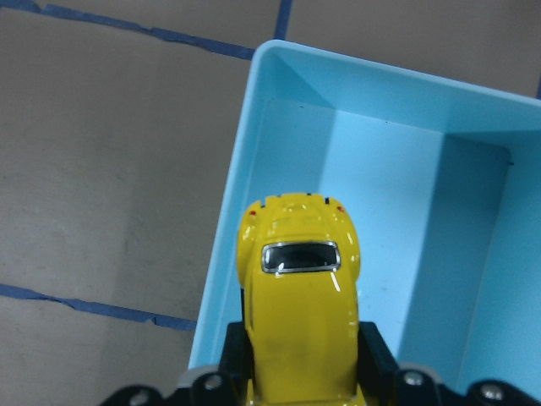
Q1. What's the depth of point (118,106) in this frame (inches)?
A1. ~13.0 inches.

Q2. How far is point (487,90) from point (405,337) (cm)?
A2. ~21.6 centimetres.

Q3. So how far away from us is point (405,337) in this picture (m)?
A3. ~0.345 metres.

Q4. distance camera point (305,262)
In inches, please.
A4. ~5.3 inches.

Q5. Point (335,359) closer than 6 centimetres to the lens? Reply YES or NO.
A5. NO.

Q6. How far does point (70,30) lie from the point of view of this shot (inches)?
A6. ~12.9 inches.

